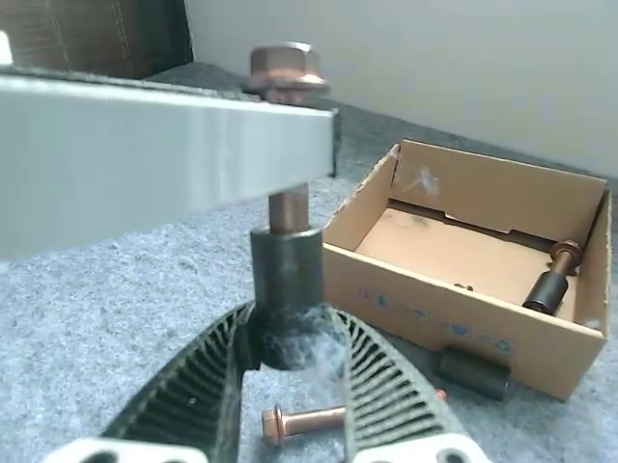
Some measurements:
From where this photo was taken, how far away is the loose bolt at (298, 421), in m? No need to be exact. Format: JSON
Answer:
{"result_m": 0.21}
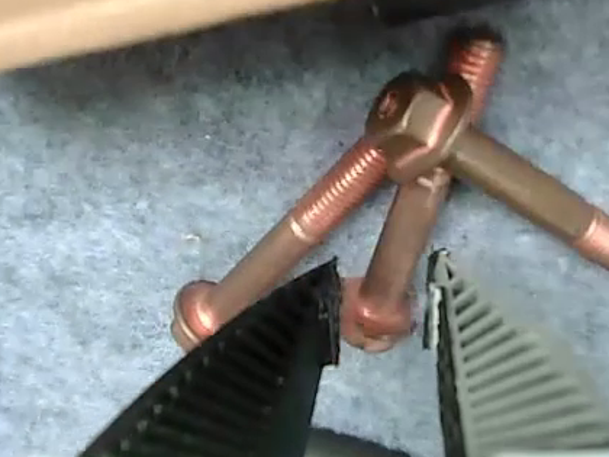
From where this photo was taken, how far away is the carpet at (32, 200), in m? No need to be exact. Format: JSON
Answer:
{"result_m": 0.16}
